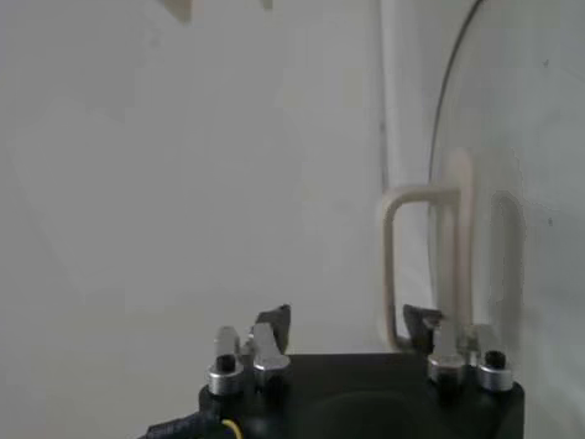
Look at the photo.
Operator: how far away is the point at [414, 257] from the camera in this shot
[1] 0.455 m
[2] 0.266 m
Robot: 1
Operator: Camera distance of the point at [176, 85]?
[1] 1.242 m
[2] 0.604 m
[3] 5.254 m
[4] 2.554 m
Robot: 2
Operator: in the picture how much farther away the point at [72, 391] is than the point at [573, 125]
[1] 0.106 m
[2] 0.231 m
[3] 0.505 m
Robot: 3
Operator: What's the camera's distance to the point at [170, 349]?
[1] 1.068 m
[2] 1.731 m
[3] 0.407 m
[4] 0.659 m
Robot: 4
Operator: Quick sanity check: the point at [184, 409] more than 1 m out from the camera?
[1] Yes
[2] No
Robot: 2
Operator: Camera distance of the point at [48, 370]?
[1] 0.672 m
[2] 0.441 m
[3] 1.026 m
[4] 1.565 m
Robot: 1
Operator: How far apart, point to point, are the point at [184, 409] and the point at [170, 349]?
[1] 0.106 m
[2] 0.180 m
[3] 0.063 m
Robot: 1
